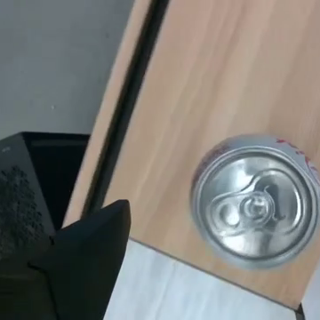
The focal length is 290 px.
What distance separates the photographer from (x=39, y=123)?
4.511 feet

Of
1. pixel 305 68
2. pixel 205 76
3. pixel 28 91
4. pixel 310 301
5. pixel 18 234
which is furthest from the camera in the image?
pixel 28 91

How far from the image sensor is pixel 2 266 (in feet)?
0.218

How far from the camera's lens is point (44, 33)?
4.495 ft

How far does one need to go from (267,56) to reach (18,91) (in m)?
1.418

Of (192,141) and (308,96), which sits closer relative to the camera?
(308,96)

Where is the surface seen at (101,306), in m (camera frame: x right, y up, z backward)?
(-0.017, -0.043, -0.087)

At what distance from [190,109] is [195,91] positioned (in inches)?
0.62

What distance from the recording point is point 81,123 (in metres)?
1.298

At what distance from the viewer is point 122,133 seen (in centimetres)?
29.2

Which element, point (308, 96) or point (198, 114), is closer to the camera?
point (308, 96)

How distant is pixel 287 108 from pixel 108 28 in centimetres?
119.8

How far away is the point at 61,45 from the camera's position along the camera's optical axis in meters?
1.337

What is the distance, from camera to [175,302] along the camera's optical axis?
330 mm

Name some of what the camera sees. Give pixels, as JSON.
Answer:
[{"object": "silver Diet Coke can", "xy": [256, 211]}]

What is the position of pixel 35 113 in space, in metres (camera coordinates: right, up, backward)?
(-0.551, 0.210, -1.383)

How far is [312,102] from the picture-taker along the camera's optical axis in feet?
0.692

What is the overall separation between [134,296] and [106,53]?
1.111 meters
